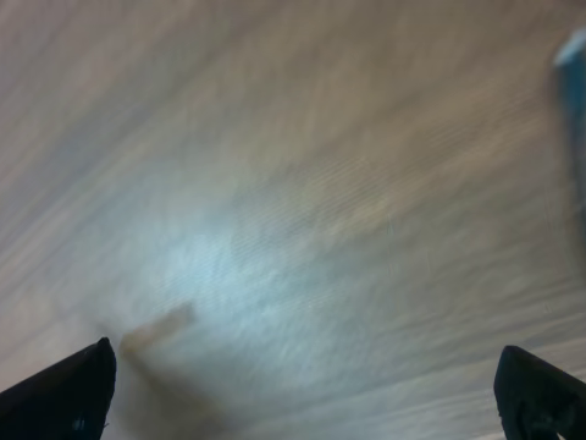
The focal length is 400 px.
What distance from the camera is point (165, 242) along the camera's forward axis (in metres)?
0.297

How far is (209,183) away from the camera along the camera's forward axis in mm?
280

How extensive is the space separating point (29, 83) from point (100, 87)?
4.28 inches

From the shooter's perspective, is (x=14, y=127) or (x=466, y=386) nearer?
(x=466, y=386)

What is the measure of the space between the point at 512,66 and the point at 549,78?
0.73 inches

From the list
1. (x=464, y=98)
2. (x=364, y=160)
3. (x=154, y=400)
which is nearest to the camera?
(x=464, y=98)

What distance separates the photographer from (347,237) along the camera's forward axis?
0.755 feet

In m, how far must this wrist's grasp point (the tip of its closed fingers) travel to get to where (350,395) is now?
0.148

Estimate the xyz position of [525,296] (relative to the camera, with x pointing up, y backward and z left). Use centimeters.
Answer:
(-3.7, -18.6, -11.2)

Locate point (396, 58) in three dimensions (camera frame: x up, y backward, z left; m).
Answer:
(0.092, -0.222, -0.059)

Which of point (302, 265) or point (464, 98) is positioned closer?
point (464, 98)

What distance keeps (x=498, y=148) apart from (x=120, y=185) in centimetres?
27.5

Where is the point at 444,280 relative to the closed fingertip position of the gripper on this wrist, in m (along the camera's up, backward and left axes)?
(0.003, -0.109, -0.076)

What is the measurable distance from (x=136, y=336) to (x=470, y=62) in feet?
0.957

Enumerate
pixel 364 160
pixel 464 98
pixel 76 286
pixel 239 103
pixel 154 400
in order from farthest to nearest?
pixel 76 286 → pixel 154 400 → pixel 239 103 → pixel 364 160 → pixel 464 98

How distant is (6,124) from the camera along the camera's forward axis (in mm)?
409

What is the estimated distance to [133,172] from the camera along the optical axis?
0.318m

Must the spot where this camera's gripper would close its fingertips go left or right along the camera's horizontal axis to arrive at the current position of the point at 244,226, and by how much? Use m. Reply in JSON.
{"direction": "left", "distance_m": 0.034}

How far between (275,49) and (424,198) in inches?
5.50

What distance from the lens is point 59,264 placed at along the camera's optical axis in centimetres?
35.6

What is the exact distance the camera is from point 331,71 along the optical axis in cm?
24.1

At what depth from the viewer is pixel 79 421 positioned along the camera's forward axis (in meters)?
0.083

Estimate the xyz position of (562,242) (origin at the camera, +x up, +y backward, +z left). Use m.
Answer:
(-0.011, -0.180, -0.126)

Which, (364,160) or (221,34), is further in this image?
(221,34)

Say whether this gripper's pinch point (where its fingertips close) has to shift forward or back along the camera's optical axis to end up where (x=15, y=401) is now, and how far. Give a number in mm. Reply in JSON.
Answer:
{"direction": "back", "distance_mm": 29}

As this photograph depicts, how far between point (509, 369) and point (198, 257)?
0.226m

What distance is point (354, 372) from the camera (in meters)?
0.224
